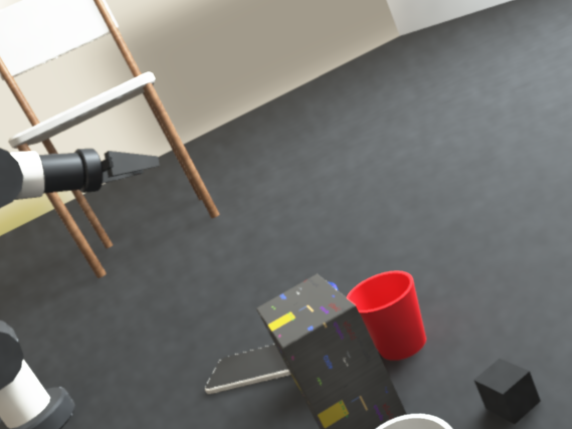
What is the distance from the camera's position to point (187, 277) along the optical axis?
1217 millimetres

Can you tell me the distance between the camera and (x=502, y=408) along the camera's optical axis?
1.503 feet

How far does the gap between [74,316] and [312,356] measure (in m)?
1.062

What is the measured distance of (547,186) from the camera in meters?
0.839

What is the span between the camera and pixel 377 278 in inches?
25.26

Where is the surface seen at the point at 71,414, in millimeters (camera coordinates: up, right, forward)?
(-313, -335, 836)

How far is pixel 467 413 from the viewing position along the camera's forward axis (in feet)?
1.600

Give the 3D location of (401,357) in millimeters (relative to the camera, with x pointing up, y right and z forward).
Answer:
(-159, 129, 600)

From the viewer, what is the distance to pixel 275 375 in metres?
0.675

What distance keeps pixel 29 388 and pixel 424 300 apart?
0.596 m

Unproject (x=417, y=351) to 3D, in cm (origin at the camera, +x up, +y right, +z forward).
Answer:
(-15.3, 14.7, 60.1)

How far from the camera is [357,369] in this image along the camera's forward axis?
43.9cm

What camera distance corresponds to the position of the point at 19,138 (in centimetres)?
146.1

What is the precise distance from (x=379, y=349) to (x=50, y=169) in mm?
539

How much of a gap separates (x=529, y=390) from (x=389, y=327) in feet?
0.519

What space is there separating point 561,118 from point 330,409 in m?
0.907

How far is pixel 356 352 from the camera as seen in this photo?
0.437 meters
